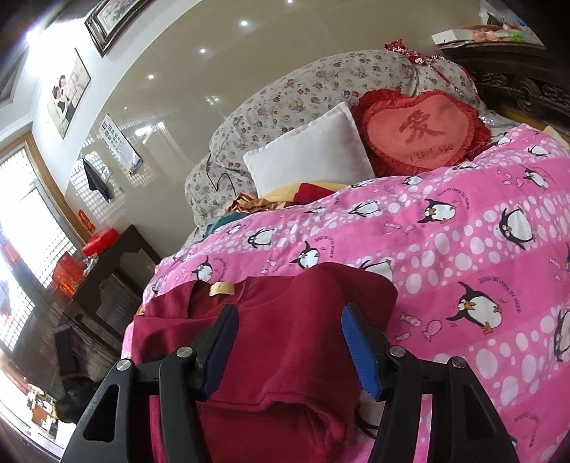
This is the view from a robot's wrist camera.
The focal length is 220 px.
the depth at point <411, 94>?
Approximately 20.2 inches.

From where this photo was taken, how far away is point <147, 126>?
Approximately 38.8 inches.

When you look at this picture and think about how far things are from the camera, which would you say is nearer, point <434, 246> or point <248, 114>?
Point <434, 246>.

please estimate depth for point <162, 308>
Approximately 12.8 inches.

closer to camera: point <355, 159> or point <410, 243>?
Point <410, 243>.

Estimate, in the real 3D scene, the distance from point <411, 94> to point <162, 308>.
Approximately 36.2 inches.

